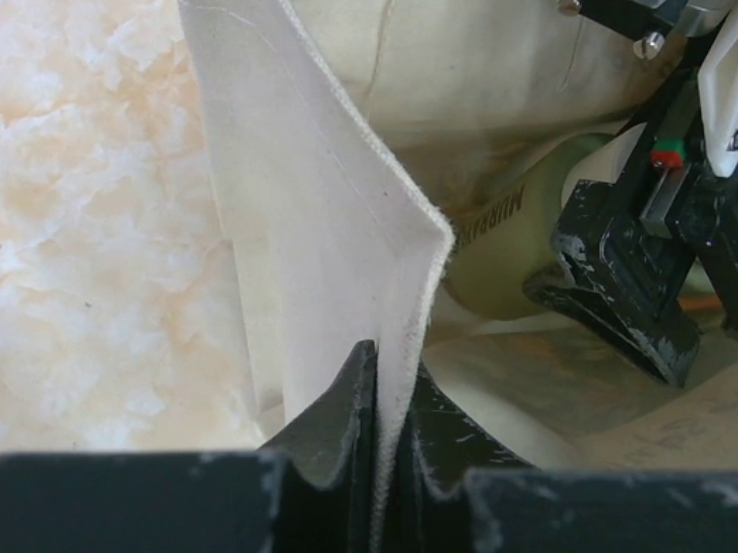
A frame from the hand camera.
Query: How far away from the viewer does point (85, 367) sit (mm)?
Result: 316 millimetres
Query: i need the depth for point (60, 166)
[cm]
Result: 32.8 centimetres
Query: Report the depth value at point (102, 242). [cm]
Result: 32.6 centimetres
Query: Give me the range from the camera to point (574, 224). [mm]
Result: 145 millimetres
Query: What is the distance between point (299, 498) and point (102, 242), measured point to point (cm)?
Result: 33.1 centimetres
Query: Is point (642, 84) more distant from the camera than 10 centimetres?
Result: Yes
